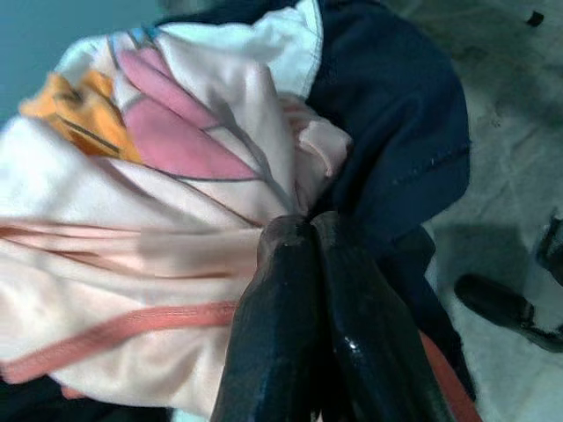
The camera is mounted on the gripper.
Which is closer to where the photo was taken from, the spot near (177, 176) or the spot at pixel (372, 79)?
The spot near (177, 176)
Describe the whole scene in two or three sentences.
A pair of black gripper fingers reaches in from the bottom of the view over a heap of crumpled fabric. The heap includes a pale pink cloth with a coral band and a pink and orange printed design, along with dark navy and light blue or white fabric. A greyish floor is visible on the right, with some dark objects on it near the edge.
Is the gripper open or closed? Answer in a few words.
Closed or nearly closed.
farther from camera: the spot at pixel (369, 223) or the spot at pixel (26, 213)?
The spot at pixel (369, 223)
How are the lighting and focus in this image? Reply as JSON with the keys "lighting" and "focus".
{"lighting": "dim and uneven", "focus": "somewhat soft"}
is the spot at pixel (495, 381) behind the spot at pixel (236, 168) depth-wise
Return a boolean.
True
Camera distance of the spot at pixel (241, 155)? Measure in m.
About 0.14 meters
